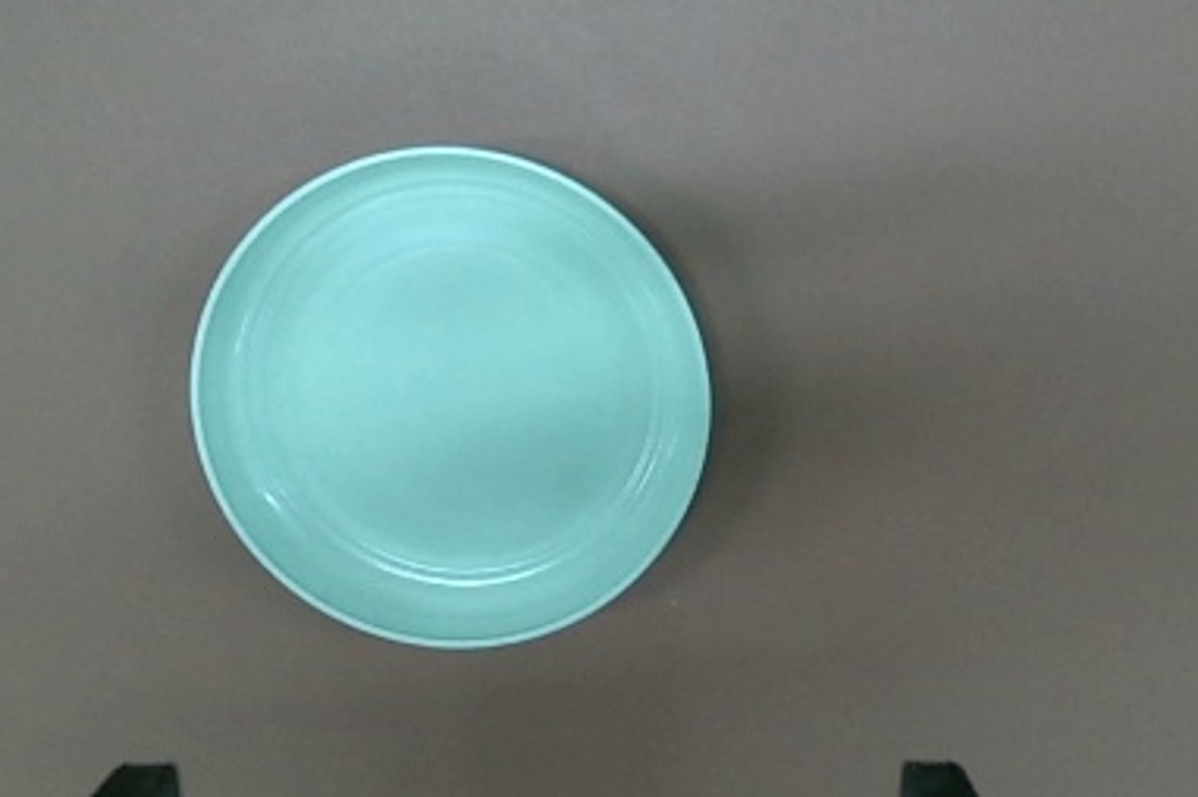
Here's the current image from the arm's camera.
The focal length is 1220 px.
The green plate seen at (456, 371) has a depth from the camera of 481mm.
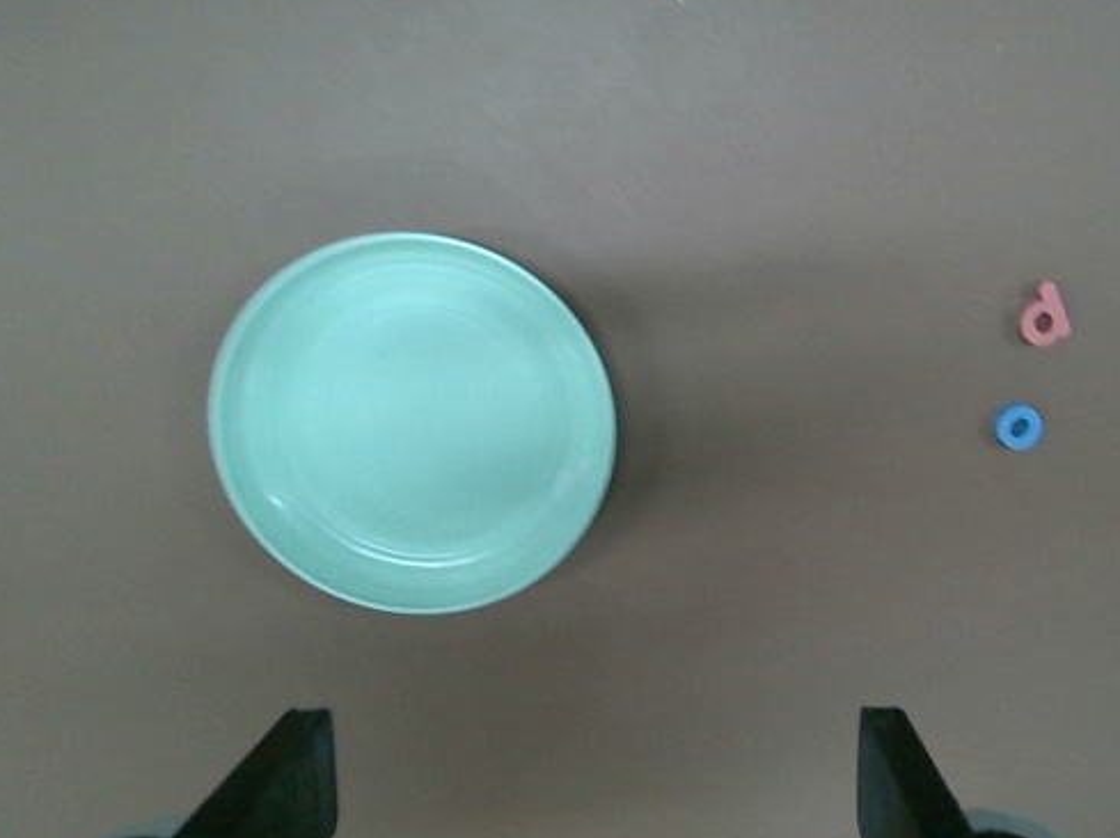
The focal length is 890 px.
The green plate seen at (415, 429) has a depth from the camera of 464mm.
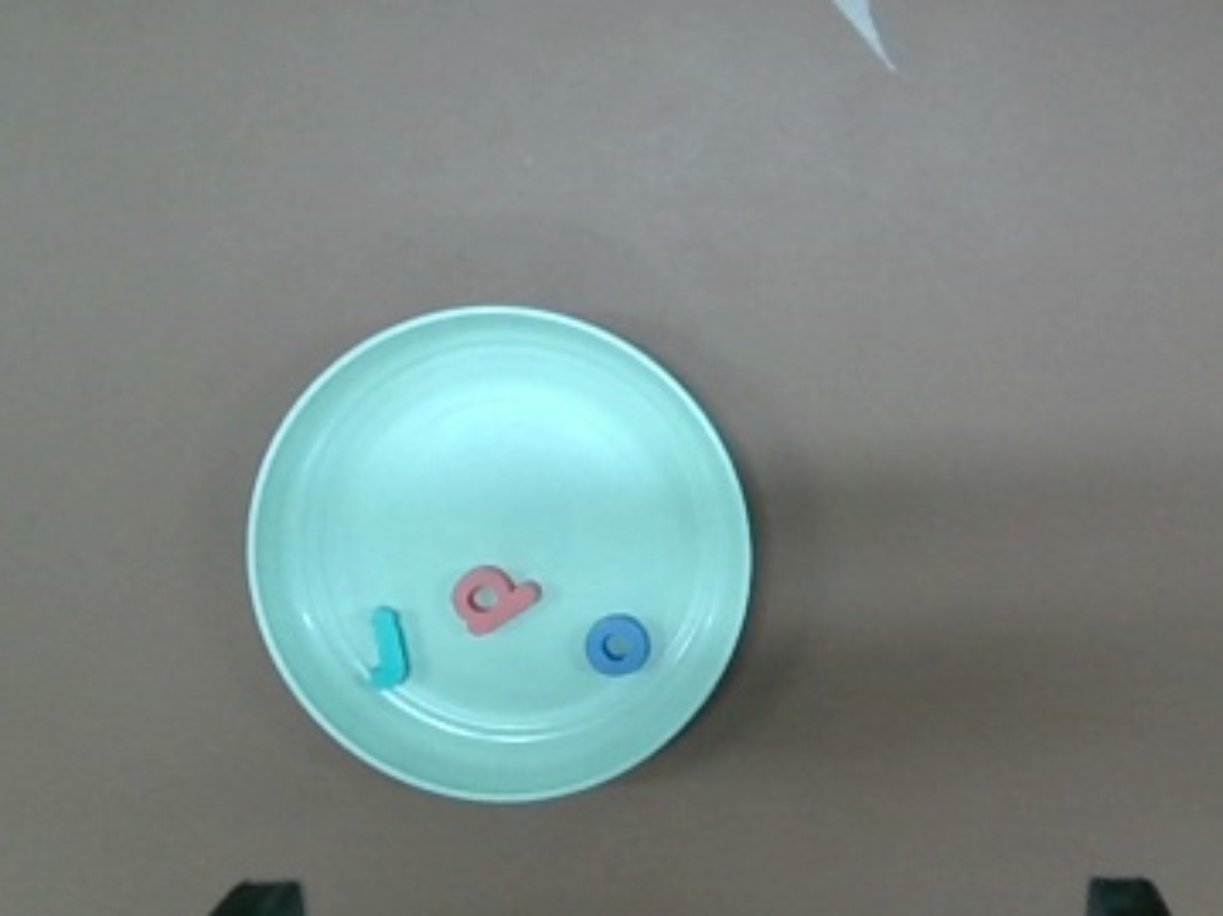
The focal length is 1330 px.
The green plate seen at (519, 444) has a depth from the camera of 536mm.
